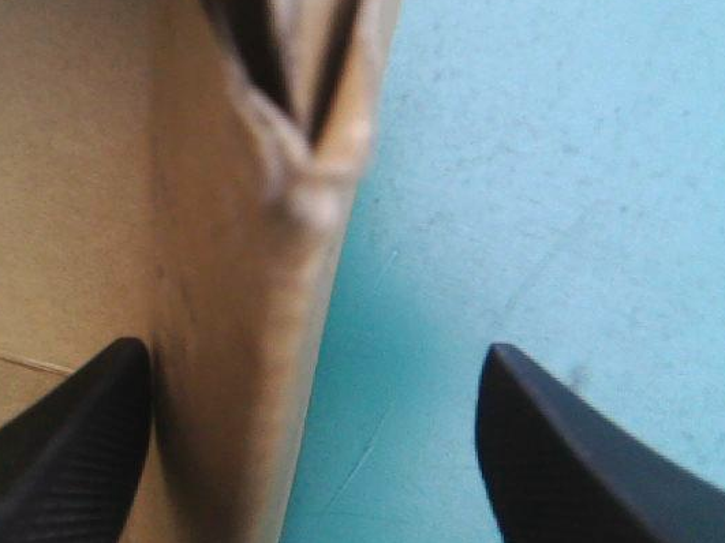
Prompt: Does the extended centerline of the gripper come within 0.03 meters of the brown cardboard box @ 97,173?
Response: No.

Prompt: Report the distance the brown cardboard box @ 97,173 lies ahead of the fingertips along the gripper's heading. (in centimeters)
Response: 10.5 centimeters ahead.

